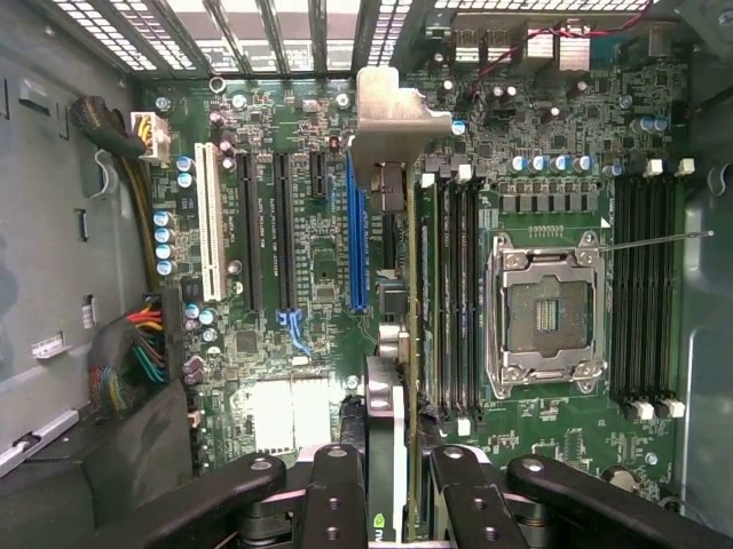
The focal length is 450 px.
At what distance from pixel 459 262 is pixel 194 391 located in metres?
0.17

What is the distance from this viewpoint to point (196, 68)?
0.23 meters

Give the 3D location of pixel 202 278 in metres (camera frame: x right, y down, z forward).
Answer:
(-0.094, -0.001, 0.258)

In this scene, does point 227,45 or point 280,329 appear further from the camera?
point 280,329

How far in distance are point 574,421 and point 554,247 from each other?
113 millimetres

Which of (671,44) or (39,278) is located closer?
(39,278)

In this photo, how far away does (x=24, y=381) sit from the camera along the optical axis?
0.511 feet

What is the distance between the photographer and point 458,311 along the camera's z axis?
0.892 ft

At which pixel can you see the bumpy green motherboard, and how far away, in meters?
(308,264), 0.264 meters

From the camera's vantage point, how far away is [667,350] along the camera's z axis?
0.28 meters

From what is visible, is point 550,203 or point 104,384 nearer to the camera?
point 104,384

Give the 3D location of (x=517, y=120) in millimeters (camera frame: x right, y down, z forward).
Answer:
(90, -94, 265)

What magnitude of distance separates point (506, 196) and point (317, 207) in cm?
11.1

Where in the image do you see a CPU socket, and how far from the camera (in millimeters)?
(548, 316), 276 millimeters

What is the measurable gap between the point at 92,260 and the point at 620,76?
308mm

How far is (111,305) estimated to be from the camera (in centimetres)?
22.0

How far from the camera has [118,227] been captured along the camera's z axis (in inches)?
9.06

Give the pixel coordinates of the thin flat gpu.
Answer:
[392, 125]

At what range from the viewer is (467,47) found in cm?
24.3

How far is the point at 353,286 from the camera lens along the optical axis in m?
0.26
